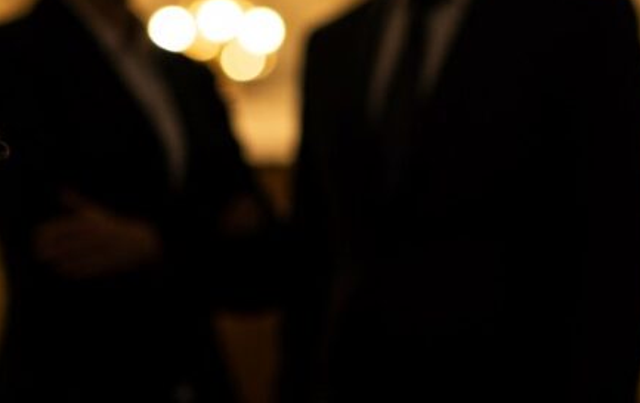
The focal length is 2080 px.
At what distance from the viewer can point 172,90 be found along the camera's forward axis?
10.8 ft

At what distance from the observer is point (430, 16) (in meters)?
3.23

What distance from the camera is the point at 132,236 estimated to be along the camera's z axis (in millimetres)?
2990

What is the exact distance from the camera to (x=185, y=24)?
18.8m

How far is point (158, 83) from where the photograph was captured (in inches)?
129

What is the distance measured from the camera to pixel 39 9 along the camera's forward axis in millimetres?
3247

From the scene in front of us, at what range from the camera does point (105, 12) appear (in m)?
3.27

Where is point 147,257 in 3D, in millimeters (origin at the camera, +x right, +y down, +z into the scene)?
(-252, 82, 3023)

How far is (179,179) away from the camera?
10.6ft

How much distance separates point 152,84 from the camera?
3.26m
